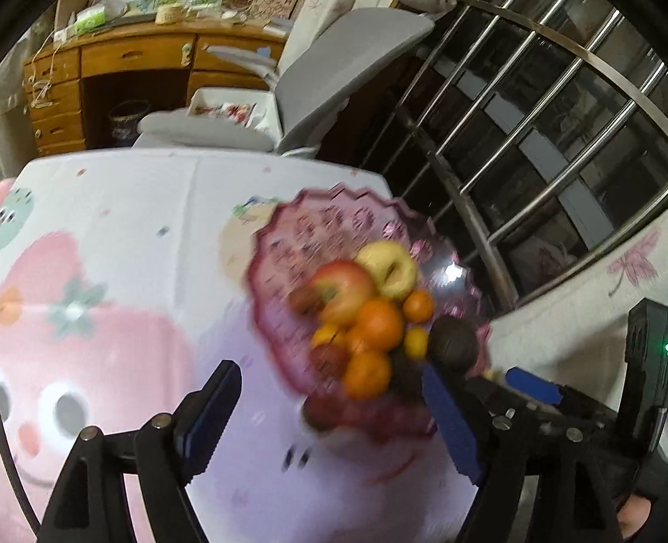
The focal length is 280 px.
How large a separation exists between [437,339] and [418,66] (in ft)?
2.283

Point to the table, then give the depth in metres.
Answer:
(117, 220), 0.256 metres

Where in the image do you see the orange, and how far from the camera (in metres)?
[378, 325], 0.234 metres

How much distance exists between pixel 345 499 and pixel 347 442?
0.060 meters

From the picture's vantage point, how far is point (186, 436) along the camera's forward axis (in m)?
0.064

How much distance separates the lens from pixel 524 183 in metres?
0.360

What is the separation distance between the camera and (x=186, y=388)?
206 mm

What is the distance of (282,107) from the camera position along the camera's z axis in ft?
2.113

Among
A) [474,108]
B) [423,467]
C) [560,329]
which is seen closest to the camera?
[560,329]

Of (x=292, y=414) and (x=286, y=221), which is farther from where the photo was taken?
(x=286, y=221)

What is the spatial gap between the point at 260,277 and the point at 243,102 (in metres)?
0.771

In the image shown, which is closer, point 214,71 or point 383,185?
point 383,185

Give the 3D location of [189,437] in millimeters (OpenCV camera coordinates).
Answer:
(-43, 49, 64)

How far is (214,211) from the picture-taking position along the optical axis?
0.316m

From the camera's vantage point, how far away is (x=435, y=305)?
13.33 inches

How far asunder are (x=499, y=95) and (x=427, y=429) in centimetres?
55.7

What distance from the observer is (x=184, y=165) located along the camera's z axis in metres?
0.336

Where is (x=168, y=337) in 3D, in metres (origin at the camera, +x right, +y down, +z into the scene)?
(-0.154, 0.059, 0.222)

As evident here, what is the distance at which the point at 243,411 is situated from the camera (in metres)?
0.216
